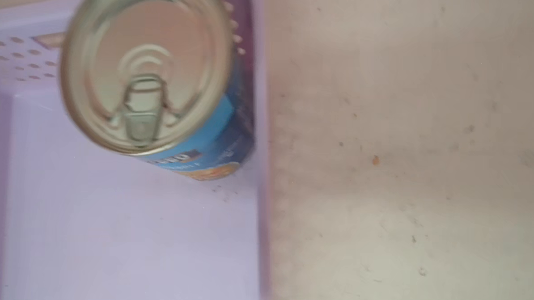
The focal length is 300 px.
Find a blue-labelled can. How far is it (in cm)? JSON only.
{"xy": [157, 98], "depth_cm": 14.0}
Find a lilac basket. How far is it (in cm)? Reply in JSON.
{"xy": [47, 241], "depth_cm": 27.0}
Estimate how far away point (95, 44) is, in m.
0.148
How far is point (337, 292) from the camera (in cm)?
21.7
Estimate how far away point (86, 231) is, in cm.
26.3
